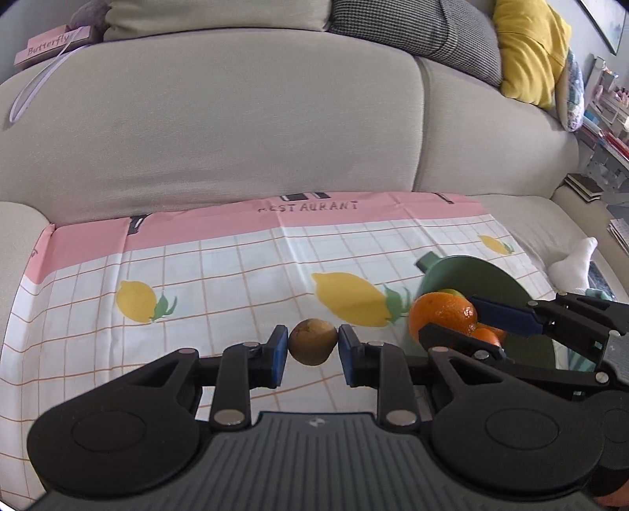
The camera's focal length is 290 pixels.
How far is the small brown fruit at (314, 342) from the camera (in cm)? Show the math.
Physical size ≈ 2.2 cm
Endpoints: (293, 330), (331, 352)
Apparent size = √((331 - 293)² + (352 - 330)²) = 44 px
Depth = focal length × physical size / apparent size = 290 × 2.2 / 44 = 14.5 cm
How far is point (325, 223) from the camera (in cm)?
44.3
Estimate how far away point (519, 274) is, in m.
0.44
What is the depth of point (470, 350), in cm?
12.5
